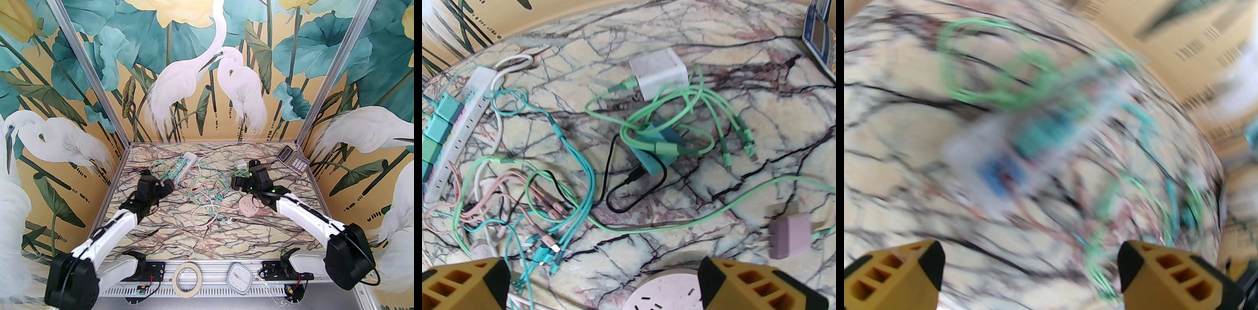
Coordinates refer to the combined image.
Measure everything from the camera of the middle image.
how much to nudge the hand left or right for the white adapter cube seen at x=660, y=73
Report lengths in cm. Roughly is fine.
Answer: right: 6 centimeters
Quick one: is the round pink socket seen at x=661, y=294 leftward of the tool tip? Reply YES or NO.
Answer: NO
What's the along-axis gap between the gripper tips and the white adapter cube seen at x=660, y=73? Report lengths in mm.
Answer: approximately 186 millimeters
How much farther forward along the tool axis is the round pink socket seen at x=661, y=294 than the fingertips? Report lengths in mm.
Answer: approximately 27 millimeters
